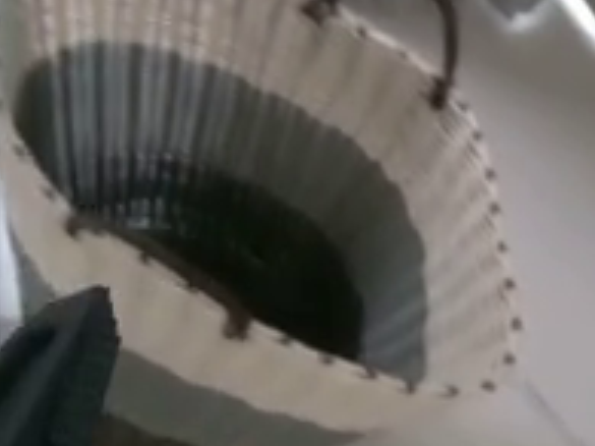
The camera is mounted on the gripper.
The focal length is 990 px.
**Seen from the camera, which is farther off, the spot at pixel [154, 7] or the spot at pixel [547, 105]?**
The spot at pixel [547, 105].

**does the spot at pixel [288, 16] sit further than 200 centimeters away from the lens
Yes or no?**
No.

**Distance of the spot at pixel [404, 1] from the lens in centimeters?**
146.1 centimeters.

**What's the camera depth reading for the spot at pixel [297, 264] in centimeters?**
109.4 centimeters.

**Please report the distance between the lens and the spot at pixel [205, 407]. I need it in centimeters.**
83.9 centimeters.

**Report the depth value at the spot at pixel [532, 108]. I need it in centimeters.**
144.4 centimeters.

**I'd like to know the distance between the spot at pixel [404, 1] and the spot at pixel [547, 105]. I need it in centimeters.**
25.9 centimeters.

